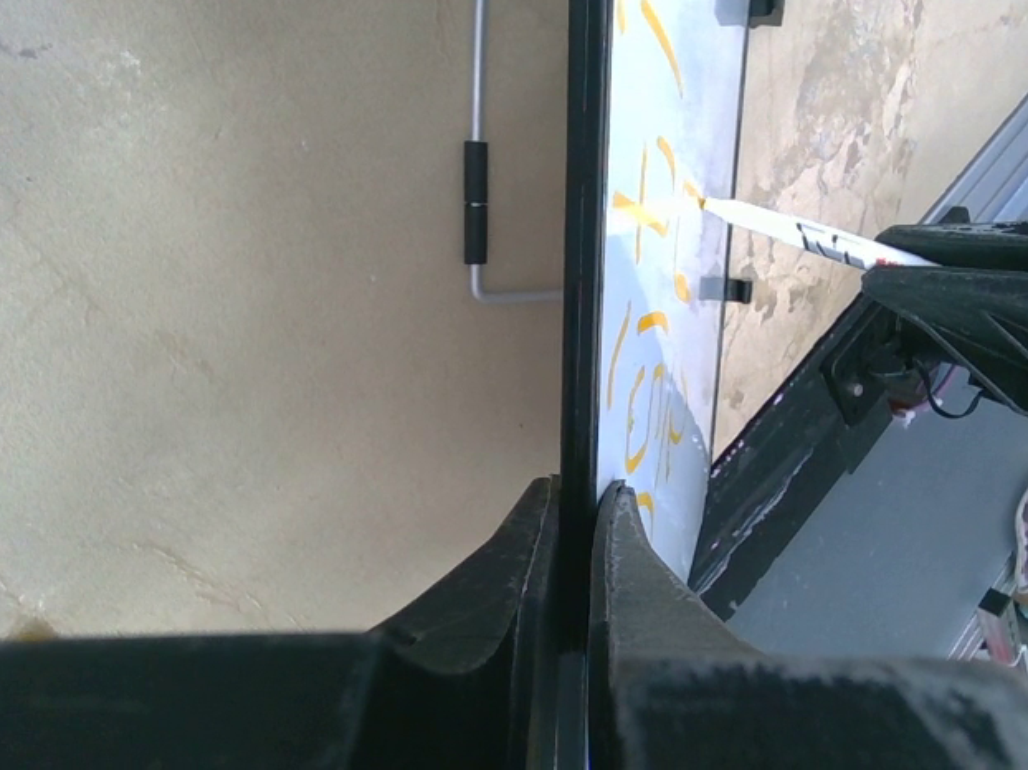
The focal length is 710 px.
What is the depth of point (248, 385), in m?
0.276
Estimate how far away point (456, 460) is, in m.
0.345
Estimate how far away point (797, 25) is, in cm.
41.9
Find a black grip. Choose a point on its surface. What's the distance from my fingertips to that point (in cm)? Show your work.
Where the fingertips would meet: pixel (580, 496), depth: about 14.8 cm
Black grip: pixel (475, 149), depth: about 31.1 cm
Ahead = object depth - fingertip depth = 31.1 - 14.8 = 16.3 cm
Right of the fingertips: about -5.5 cm
Down from the fingertips: about -12.5 cm
Straight-line distance = sqrt(ahead^2 + right^2 + down^2) = sqrt(16.3^2 + (-5.5)^2 + (-12.5)^2) = 21.3 cm
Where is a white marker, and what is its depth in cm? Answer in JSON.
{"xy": [828, 242], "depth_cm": 24.0}
